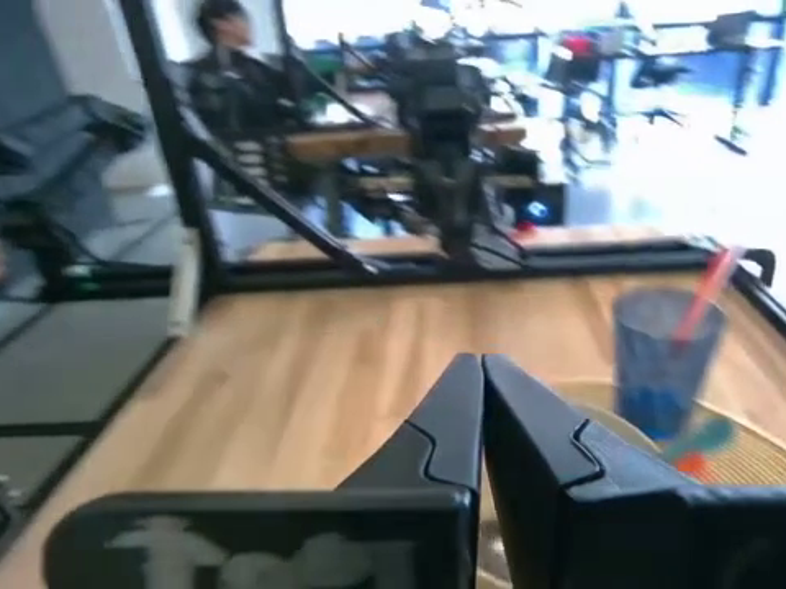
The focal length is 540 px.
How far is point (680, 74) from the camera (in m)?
3.817
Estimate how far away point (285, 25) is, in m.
1.844
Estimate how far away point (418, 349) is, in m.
0.627
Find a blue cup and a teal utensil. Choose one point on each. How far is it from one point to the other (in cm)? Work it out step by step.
Blue cup: pixel (662, 373), depth ≈ 42.9 cm
Teal utensil: pixel (716, 431), depth ≈ 35.0 cm
Difference across the image ≈ 2.6 cm
Depth difference = 42.9 - 35.0 = 7.9 cm
Straight-line distance = √(difference across the image² + depth difference²) = √(2.6² + 7.9²) = 8.3 cm
